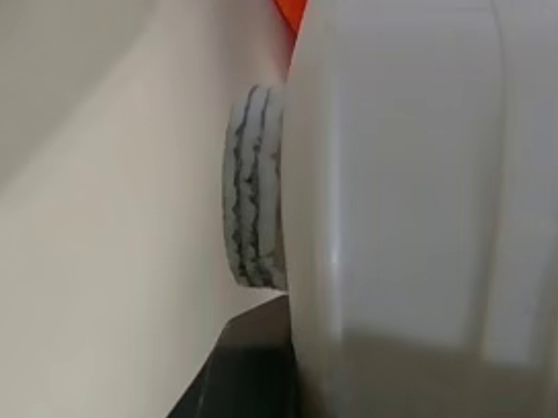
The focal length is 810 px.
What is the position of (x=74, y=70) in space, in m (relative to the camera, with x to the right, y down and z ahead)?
(-0.044, -0.030, 0.184)

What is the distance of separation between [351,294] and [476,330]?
0.01m

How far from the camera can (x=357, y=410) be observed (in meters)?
0.07

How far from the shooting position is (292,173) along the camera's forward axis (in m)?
0.07

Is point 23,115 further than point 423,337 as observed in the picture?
Yes

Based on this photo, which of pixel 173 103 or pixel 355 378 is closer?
pixel 355 378

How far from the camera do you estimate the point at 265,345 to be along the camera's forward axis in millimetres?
74

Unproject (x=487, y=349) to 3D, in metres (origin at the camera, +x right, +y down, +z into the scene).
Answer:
(0.017, 0.012, 0.066)

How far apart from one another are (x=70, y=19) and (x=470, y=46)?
13.6 cm

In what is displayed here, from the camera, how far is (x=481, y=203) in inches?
2.54

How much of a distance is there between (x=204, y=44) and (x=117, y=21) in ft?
0.16

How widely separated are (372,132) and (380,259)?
0.034 ft

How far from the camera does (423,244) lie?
2.57 inches

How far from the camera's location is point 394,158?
65 mm

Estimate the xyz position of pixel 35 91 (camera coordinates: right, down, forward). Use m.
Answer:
(-0.049, -0.023, 0.171)

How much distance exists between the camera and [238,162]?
0.261ft

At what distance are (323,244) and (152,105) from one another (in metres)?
0.15

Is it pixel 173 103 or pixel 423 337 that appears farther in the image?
pixel 173 103

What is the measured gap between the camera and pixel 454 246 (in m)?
0.07

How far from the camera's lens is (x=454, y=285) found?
2.57 inches
